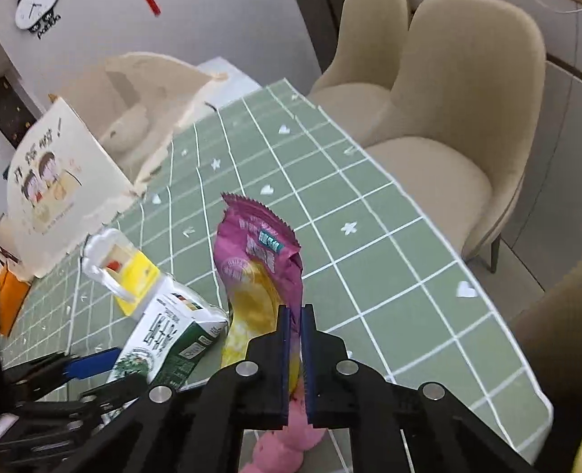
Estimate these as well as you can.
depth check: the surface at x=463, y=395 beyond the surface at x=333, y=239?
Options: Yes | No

No

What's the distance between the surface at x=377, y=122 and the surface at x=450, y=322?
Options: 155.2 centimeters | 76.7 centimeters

76.7 centimeters

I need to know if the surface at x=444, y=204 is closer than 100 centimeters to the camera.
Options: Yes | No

Yes

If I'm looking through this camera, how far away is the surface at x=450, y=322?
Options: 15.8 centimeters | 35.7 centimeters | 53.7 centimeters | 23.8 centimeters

15.8 centimeters

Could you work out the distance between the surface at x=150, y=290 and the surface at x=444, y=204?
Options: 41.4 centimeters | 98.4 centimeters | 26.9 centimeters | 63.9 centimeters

63.9 centimeters

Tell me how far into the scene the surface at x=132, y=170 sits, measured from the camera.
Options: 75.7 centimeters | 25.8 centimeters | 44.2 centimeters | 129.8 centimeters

44.2 centimeters

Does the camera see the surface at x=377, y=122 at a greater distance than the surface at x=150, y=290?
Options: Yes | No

Yes

